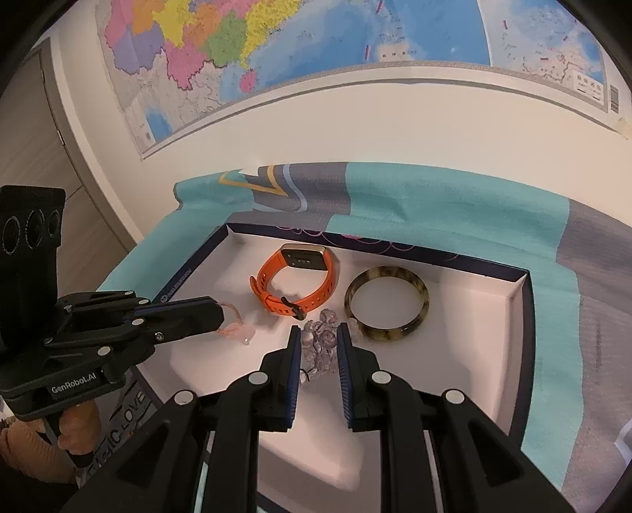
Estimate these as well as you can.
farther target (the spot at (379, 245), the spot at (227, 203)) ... The spot at (227, 203).
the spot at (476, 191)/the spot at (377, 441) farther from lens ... The spot at (476, 191).
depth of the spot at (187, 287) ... 228 mm.
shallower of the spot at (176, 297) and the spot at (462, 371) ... The spot at (462, 371).
